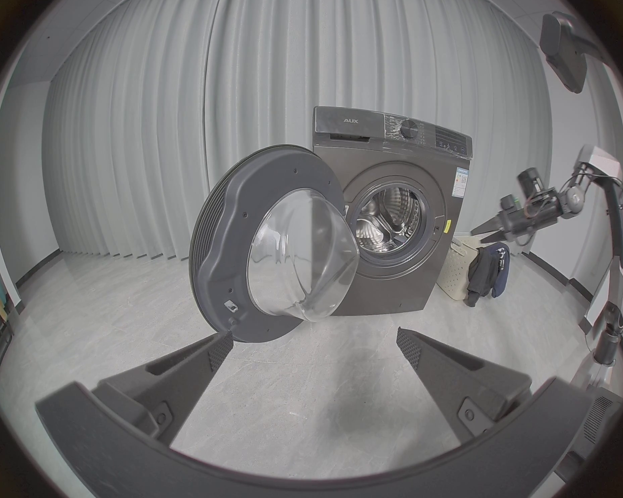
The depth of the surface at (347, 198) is 55.3 centimetres.
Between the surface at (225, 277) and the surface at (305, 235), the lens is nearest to the surface at (225, 277).
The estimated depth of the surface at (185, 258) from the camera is 122.0 centimetres.
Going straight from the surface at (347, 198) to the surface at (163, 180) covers 120.9 centimetres.
